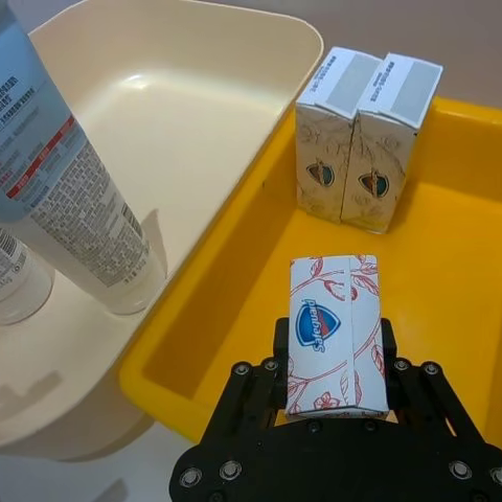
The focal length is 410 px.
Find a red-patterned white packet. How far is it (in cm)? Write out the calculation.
Pixel: (335, 345)
Edge pixels: (290, 335), (381, 335)
Size in pixels = 381 - 290 = 91 px
Physical size: about 3.3 cm
Depth = focal length * physical size / size in pixels = 410 * 3.3 / 91 = 14.9 cm
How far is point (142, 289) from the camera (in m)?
0.261
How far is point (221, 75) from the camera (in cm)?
39.7
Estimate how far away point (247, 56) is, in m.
0.372
